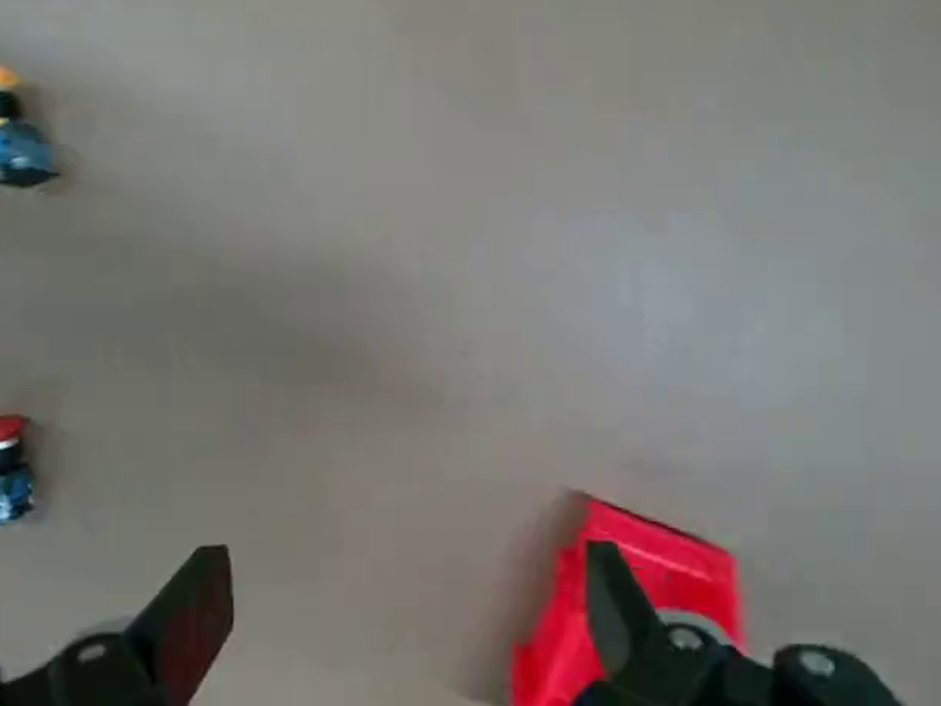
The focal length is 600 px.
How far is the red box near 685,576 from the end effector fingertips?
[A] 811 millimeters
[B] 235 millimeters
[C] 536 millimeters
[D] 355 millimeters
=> D
